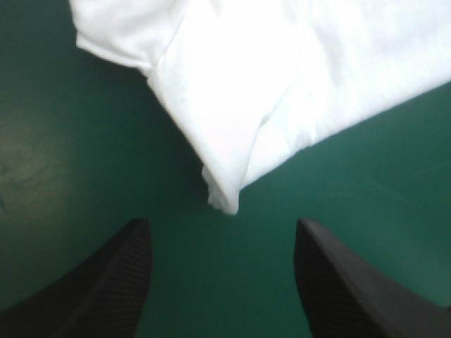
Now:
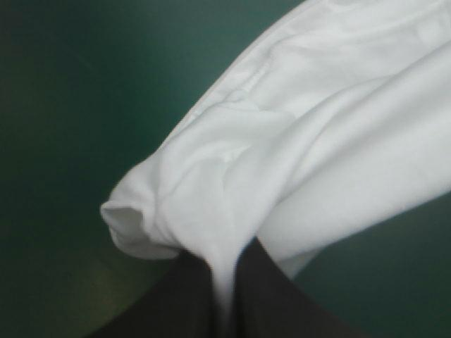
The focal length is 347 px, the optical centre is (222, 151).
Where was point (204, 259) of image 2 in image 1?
on the gripper
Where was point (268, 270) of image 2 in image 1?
on the gripper
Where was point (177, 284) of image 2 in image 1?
on the gripper
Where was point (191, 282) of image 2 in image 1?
on the gripper
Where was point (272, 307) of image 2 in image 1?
on the gripper
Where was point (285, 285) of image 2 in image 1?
on the gripper
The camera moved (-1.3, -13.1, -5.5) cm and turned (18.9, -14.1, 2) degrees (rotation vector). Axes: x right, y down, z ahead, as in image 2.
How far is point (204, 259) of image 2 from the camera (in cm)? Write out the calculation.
In image 1: it moves with the camera, so can't triangulate
Depth by eye ~ 8.8 cm
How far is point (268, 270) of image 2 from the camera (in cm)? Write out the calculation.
In image 1: it moves with the camera, so can't triangulate
Depth by eye ~ 8.3 cm
